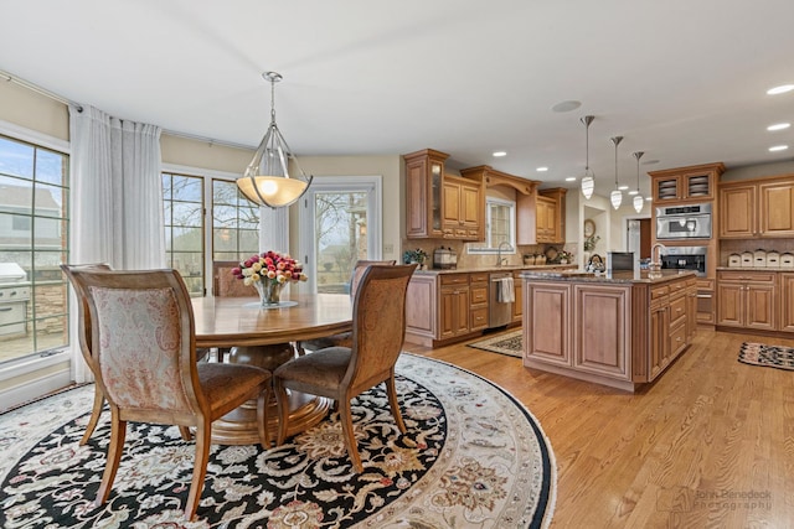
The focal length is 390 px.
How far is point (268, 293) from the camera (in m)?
2.65
